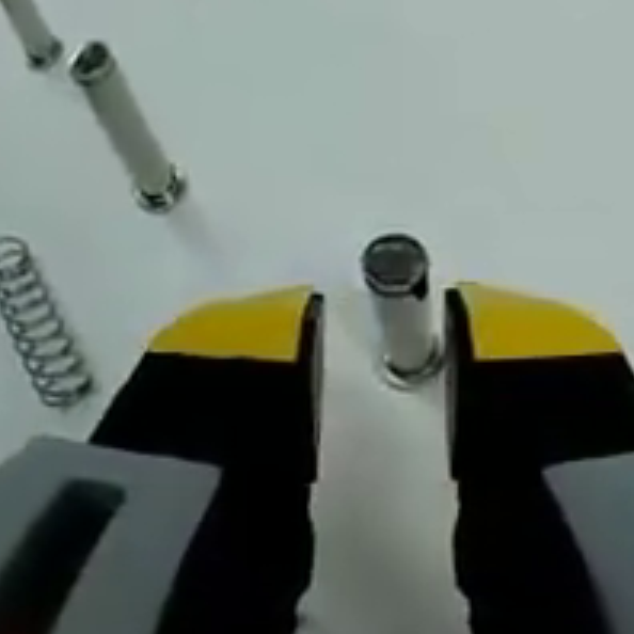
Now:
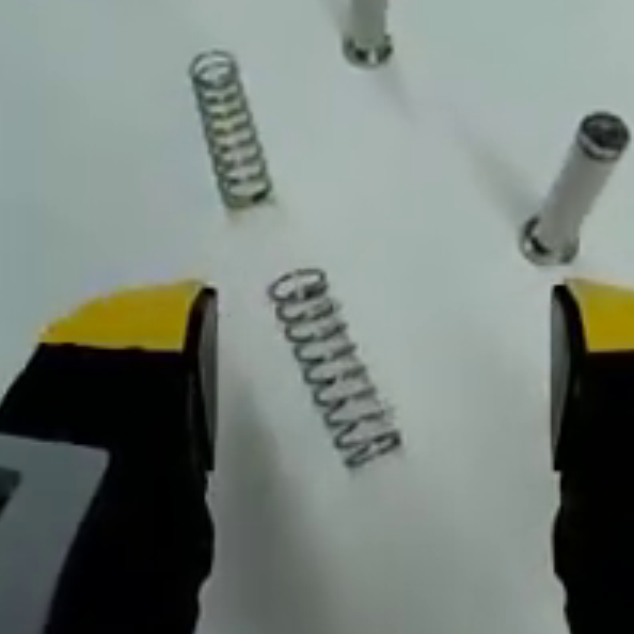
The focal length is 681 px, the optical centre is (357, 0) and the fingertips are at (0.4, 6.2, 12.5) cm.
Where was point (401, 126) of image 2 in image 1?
[208, 269]
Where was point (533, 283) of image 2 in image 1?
[398, 400]
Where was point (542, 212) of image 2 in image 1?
[382, 341]
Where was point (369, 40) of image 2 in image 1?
[157, 181]
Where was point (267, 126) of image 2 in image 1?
[73, 306]
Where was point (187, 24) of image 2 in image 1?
out of view
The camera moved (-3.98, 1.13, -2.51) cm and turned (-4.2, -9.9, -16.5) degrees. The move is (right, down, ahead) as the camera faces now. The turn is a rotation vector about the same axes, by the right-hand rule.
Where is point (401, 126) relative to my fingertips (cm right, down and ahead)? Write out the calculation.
Match in image 1: (208, 269)
Lens distortion: too large to triangulate
Depth by eye ≈ 20.6 cm
Right of the camera = (x - centre x) · depth / focal length = (401 - 357) · 20.6 / 681 = 1.3 cm
Down from the camera = (y - centre y) · depth / focal length = (126 - 0) · 20.6 / 681 = 3.8 cm
Offset = (right, down, depth) - fingertips = (1.3, 3.8, 20.6) - (0.4, 6.2, 12.5) = (0.9, -2.4, 8.1) cm
Between the fingers? no
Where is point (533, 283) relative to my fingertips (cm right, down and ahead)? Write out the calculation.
Match in image 1: (398, 400)
Lens distortion: too large to triangulate
Depth by eye ≈ 16.8 cm
Right of the camera ≈ 4.7 cm
Down from the camera ≈ 7.6 cm
Offset = (right, down, depth) - fingertips = (4.7, 7.6, 16.8) - (0.4, 6.2, 12.5) = (4.3, 1.4, 4.3) cm
Between the fingers? no
